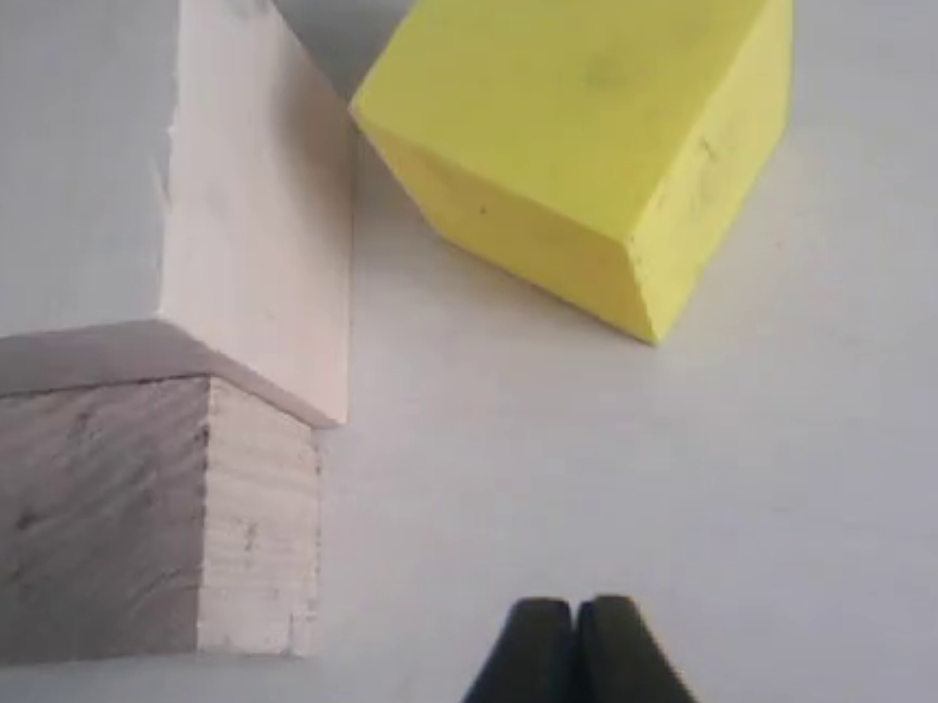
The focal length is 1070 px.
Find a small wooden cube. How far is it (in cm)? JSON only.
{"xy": [142, 519], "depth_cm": 19.1}
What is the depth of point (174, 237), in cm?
18.1
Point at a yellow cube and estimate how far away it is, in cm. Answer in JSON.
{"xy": [576, 103], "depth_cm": 19.0}
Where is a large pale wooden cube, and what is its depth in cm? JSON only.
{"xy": [113, 146], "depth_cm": 18.0}
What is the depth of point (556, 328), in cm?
24.2
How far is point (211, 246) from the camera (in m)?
0.193
